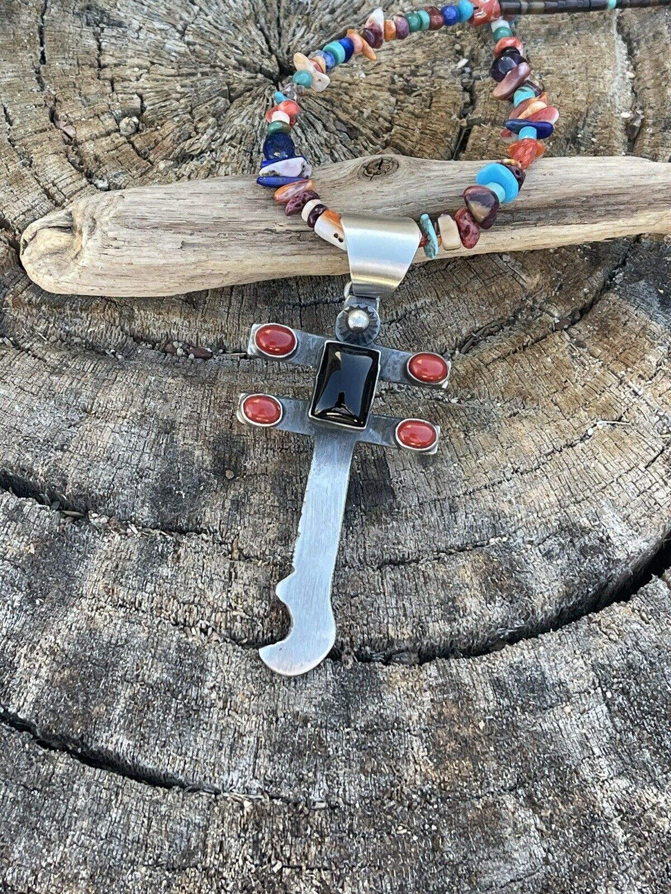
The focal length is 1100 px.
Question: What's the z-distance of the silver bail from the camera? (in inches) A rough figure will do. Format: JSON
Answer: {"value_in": 9}

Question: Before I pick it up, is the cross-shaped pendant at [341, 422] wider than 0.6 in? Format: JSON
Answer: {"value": true}

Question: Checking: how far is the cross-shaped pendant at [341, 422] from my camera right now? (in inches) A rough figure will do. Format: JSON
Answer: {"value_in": 8}

